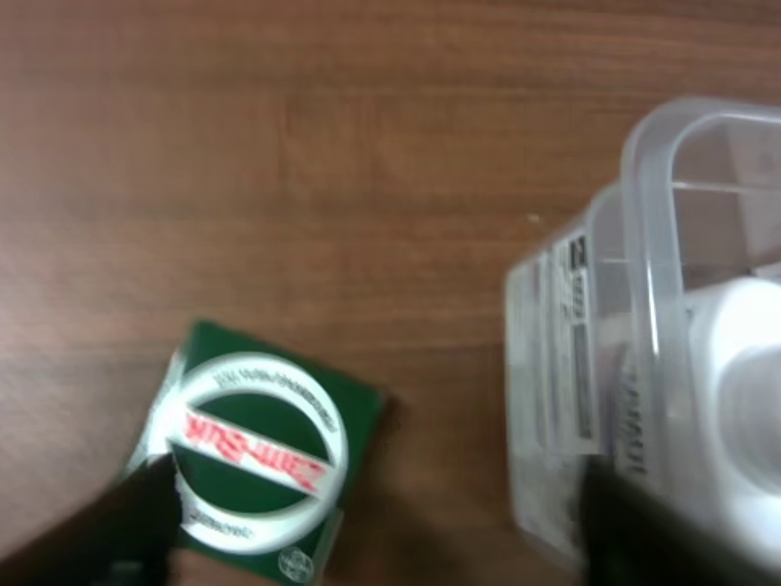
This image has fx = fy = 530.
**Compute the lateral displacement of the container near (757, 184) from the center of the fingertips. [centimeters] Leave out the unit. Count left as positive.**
-10.6

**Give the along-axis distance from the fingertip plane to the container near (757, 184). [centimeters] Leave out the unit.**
7.5

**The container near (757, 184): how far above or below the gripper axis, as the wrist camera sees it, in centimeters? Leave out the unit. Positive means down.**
-3.5

